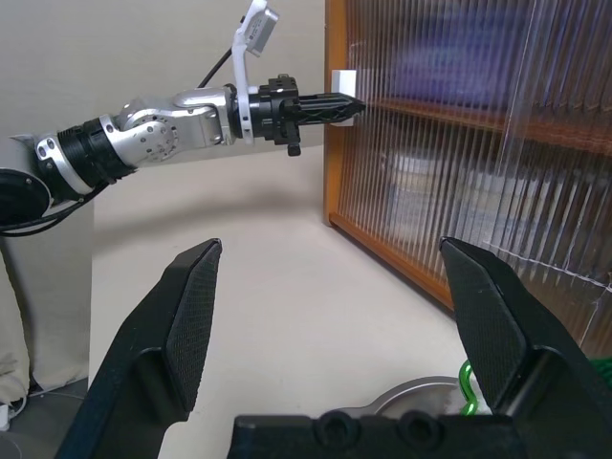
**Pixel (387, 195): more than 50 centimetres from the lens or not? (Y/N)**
N

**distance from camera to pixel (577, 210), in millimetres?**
Roughly 216 millimetres.

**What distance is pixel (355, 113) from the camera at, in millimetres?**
Somewhere near 366 millimetres.

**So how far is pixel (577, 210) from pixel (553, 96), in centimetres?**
Just about 6.7 centimetres.

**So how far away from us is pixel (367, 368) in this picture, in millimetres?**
The camera is 272 millimetres from pixel (367, 368).

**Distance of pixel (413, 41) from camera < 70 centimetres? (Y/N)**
Y

